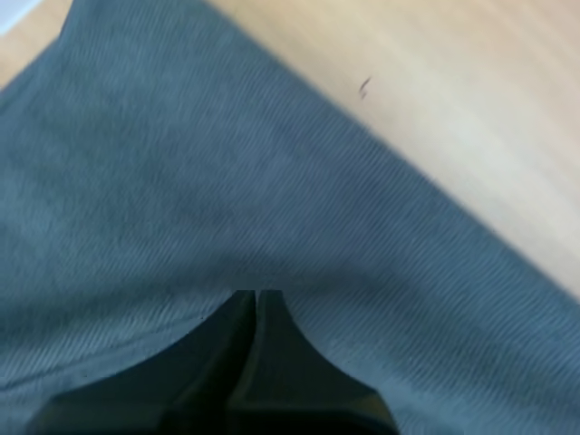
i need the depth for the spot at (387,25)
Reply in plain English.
The z-distance from the camera to the spot at (387,25) is 0.17 metres.
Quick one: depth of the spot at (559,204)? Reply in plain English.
Seen from the camera, the spot at (559,204) lies at a depth of 0.16 metres.
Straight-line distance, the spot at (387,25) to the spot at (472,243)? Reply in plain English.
A string stretched from the spot at (387,25) to the spot at (472,243) would measure 0.11 metres.
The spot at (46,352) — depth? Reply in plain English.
The distance from the camera to the spot at (46,352) comes out to 0.16 metres.
